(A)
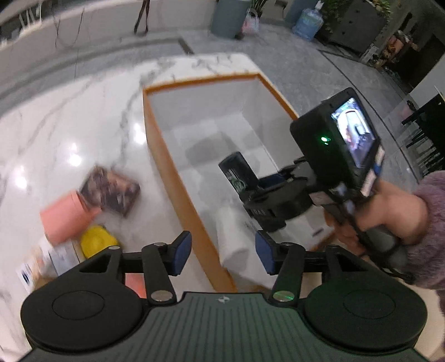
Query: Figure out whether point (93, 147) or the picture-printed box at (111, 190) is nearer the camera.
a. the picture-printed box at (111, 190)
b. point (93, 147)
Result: a.
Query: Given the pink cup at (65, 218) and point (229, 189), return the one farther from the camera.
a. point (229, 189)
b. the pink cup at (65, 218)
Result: a.
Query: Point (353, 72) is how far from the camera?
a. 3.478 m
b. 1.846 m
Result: b.
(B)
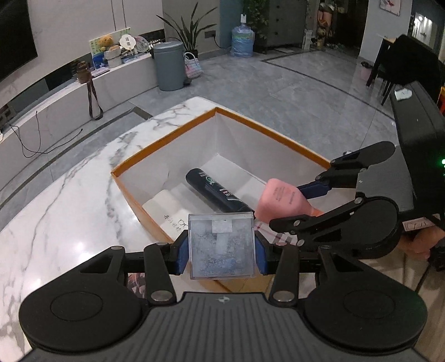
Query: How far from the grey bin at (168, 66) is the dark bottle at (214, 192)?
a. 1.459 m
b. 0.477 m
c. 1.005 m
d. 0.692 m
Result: a.
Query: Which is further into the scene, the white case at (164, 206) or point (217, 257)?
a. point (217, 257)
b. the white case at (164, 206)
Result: b.
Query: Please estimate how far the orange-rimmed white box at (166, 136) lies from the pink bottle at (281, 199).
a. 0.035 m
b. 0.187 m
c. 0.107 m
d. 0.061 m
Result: b.
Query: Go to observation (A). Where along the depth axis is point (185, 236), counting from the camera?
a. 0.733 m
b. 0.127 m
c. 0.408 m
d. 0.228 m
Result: b.
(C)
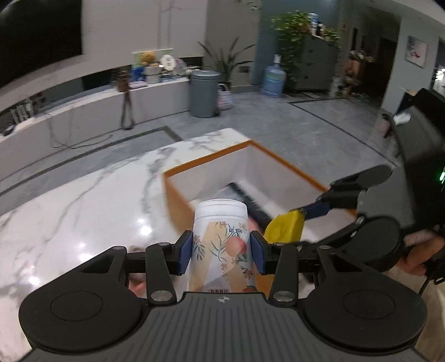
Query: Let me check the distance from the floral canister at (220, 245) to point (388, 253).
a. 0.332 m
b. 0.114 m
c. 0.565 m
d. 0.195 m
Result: b.
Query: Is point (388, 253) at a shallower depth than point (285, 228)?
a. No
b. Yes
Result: b.
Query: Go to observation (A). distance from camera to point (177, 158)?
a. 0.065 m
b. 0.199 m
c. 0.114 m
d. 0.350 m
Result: d.
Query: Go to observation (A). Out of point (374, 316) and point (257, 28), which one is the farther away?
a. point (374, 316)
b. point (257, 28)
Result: b.
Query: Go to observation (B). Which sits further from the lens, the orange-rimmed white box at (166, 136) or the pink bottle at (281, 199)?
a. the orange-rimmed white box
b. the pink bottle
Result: a.
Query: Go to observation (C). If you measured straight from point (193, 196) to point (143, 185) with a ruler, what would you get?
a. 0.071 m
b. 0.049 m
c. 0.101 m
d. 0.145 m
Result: d.
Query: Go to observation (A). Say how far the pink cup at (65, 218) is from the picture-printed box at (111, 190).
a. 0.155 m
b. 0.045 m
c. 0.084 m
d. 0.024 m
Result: c.
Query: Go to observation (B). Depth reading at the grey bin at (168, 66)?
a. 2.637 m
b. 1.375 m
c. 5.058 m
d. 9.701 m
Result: b.
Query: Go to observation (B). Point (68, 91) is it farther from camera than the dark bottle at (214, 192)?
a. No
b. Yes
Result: b.
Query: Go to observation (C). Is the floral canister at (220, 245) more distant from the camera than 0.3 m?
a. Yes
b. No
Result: b.
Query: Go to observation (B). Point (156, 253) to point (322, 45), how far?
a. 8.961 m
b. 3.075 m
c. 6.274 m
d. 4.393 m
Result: d.
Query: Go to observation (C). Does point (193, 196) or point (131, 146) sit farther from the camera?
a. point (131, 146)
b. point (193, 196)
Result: a.
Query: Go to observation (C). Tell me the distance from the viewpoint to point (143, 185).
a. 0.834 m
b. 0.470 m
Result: b.
